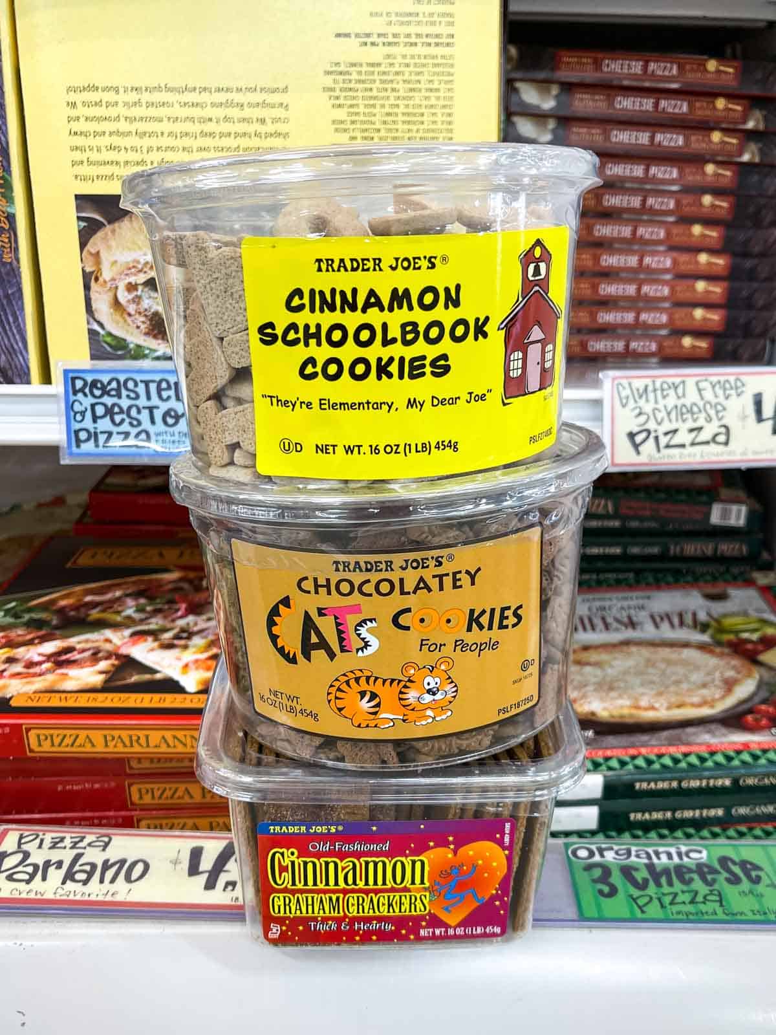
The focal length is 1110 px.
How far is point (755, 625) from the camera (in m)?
0.647
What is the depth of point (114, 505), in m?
0.708
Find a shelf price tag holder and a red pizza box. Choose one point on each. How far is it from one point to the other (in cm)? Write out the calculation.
Shelf price tag holder: pixel (120, 413), depth: about 49.7 cm
Red pizza box: pixel (129, 530), depth: about 70.6 cm
Gap across the image: about 7.1 cm
Depth gap = 70.6 - 49.7 = 20.9 cm
Straight-line distance = sqrt(gap across the image^2 + depth gap^2) = sqrt(7.1^2 + 20.9^2) = 22.1 cm
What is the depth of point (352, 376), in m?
0.391
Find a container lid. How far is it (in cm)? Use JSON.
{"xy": [357, 168], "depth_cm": 39.7}
